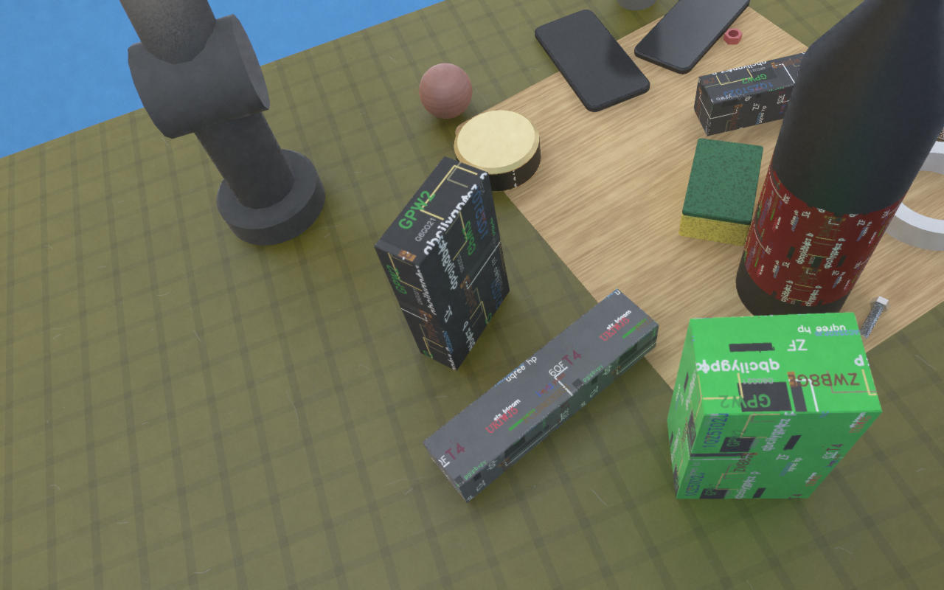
Looking at this photo, would you say point 874,98 is nearer to the camera than the ball located at 445,91? Write 1 for yes and 0 for no.
Answer: 1
Work out which of point 479,136 and the box located at 447,261 is closer to the camera.
Answer: The box located at 447,261
What's the depth of the bolt located at 874,315 in this frame? Roughly is fine.
Answer: 58 centimeters
For this photo, is point 941,471 or point 728,5 closer to the camera?
Answer: Point 941,471
Okay, point 19,51 versus point 25,515: which one's closer to the camera?
Answer: Point 25,515
How far away from the viewer does point 717,335 sit? Roughly is fine.
Answer: 43 centimeters
